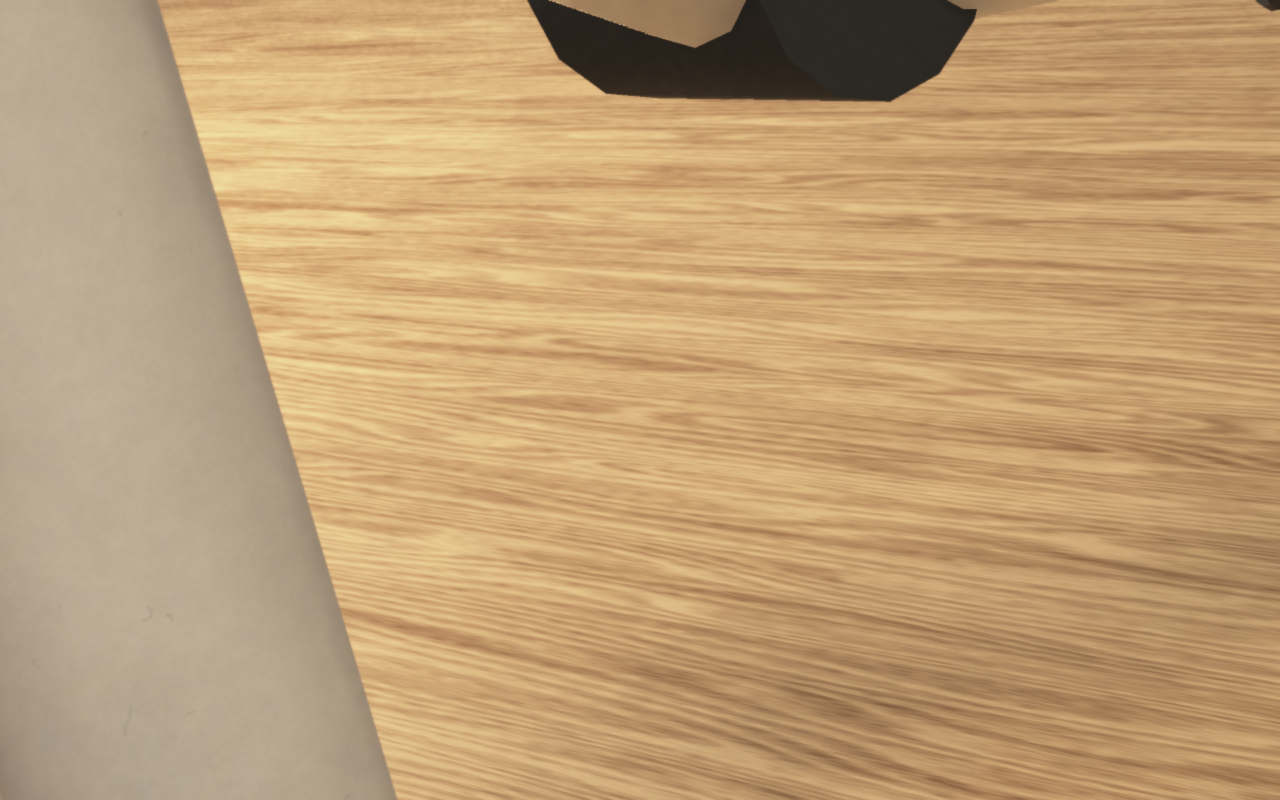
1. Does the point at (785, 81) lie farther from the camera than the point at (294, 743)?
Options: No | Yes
Yes
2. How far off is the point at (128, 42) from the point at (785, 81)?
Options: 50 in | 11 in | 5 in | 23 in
11 in
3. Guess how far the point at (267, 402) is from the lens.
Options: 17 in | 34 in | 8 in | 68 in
17 in
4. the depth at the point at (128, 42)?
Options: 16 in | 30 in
16 in
